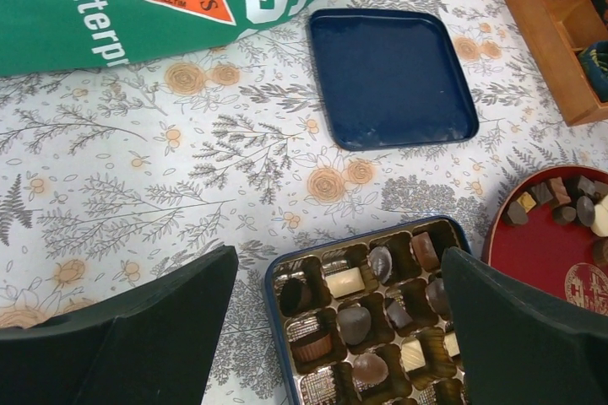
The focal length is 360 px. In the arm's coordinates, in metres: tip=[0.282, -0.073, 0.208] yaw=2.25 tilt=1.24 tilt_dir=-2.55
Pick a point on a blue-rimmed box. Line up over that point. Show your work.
Blue-rimmed box: pixel (299, 266)
Going straight down, the gripper lands at: (291, 297)
Gap right in the picture: about 0.005 m
Gap up in the picture: about 0.025 m
Picture right, in the arm's axes = (cos(yaw), sin(yaw)) = (cos(2.25), sin(2.25)) = (-0.628, 0.778)
Picture up, in the arm's axes = (-sin(yaw), cos(yaw)) = (-0.778, -0.628)
Move = gap right * picture right + gap up * picture up = 0.005 * (-0.628, 0.778) + 0.025 * (-0.778, -0.628) = (-0.023, -0.012) m
New position = tip + move = (0.282, -0.073) + (-0.023, -0.012) = (0.259, -0.085) m
Length of the move = sqrt((-0.023)^2 + (-0.012)^2) = 0.026 m
Lined up before the move (within 0.02 m)? 0.026 >= 0.02, so no
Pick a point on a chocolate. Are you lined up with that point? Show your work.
Chocolate: pixel (354, 316)
Going straight down, the gripper lands at: (291, 297)
Gap right in the picture: about 0.056 m
Gap up in the picture: about -0.015 m
Picture right, in the arm's axes = (cos(yaw), sin(yaw)) = (cos(2.25), sin(2.25)) = (-0.628, 0.778)
Picture up, in the arm's axes = (-sin(yaw), cos(yaw)) = (-0.778, -0.628)
Move = gap right * picture right + gap up * picture up = 0.056 * (-0.628, 0.778) + (-0.015) * (-0.778, -0.628) = (-0.023, 0.053) m
New position = tip + move = (0.282, -0.073) + (-0.023, 0.053) = (0.259, -0.020) m
Length of the move = sqrt((-0.023)^2 + 0.053^2) = 0.058 m
Lined up (within 0.02 m)? 0.058 >= 0.02, so no
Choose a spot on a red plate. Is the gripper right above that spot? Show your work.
Red plate: pixel (538, 252)
Going straight down, the gripper lands at: (291, 297)
Gap right in the picture: about 0.280 m
Gap up in the picture: about 0.059 m
Picture right, in the arm's axes = (cos(yaw), sin(yaw)) = (cos(2.25), sin(2.25)) = (-0.628, 0.778)
Picture up, in the arm's axes = (-sin(yaw), cos(yaw)) = (-0.778, -0.628)
Move = gap right * picture right + gap up * picture up = 0.280 * (-0.628, 0.778) + 0.059 * (-0.778, -0.628) = (-0.222, 0.181) m
New position = tip + move = (0.282, -0.073) + (-0.222, 0.181) = (0.060, 0.108) m
Length of the move = sqrt((-0.222)^2 + 0.181^2) = 0.286 m
Lined up (within 0.02 m)? 0.286 >= 0.02, so no
